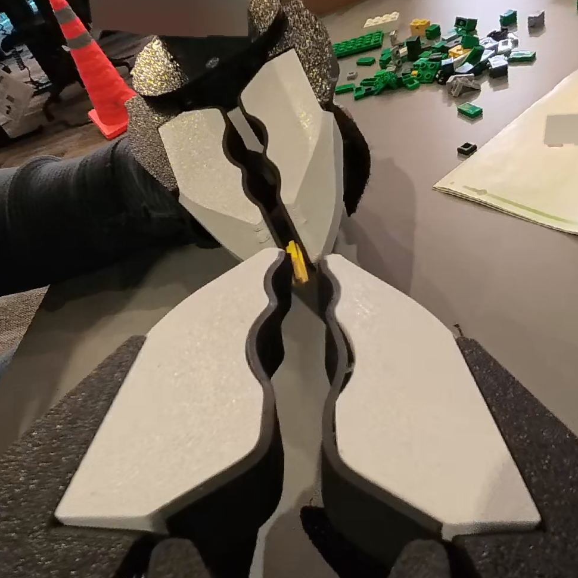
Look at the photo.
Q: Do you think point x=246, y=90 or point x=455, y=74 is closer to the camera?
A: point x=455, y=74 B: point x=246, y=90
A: B
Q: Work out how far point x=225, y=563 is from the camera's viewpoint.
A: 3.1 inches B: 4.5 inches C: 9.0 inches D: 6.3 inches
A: D
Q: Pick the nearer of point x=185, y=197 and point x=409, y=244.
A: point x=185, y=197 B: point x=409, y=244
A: A
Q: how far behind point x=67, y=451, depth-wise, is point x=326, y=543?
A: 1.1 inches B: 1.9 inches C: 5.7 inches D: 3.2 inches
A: D
